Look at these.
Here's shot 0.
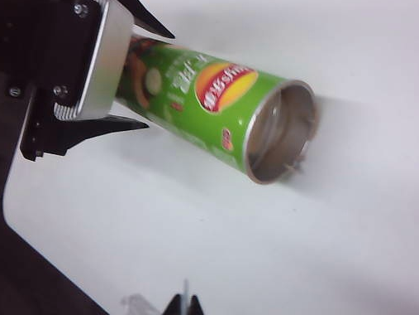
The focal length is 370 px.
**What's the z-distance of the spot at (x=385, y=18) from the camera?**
about 24.5 centimetres

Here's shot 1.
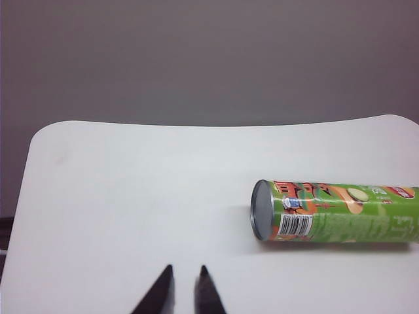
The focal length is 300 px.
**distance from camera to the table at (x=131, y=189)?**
about 36.4 centimetres

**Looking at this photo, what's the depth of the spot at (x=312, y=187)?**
about 32.3 centimetres

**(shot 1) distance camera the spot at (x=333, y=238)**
about 32.3 centimetres

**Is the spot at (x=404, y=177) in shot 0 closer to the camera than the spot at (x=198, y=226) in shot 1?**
yes

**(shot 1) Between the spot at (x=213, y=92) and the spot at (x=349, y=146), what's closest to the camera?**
the spot at (x=349, y=146)

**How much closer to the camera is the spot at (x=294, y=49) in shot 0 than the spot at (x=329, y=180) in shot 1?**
16.0 centimetres

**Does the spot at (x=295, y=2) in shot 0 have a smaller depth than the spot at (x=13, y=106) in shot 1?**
yes

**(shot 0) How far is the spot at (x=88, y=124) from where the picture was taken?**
about 28.6 centimetres

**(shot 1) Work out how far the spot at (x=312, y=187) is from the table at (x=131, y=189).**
about 21.2 centimetres

